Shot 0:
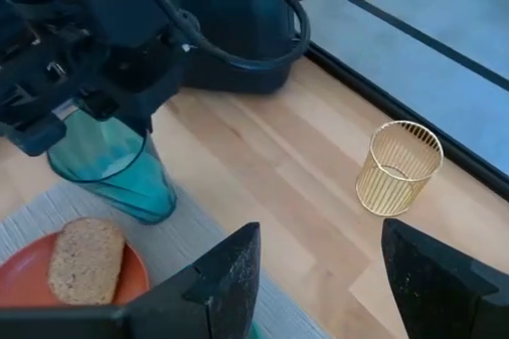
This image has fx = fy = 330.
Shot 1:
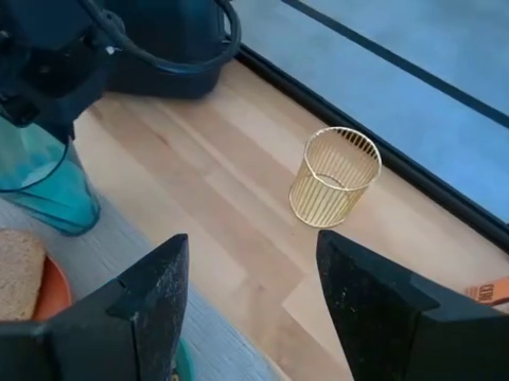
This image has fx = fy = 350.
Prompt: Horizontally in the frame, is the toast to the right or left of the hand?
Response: left

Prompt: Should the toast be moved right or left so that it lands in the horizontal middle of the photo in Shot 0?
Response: right

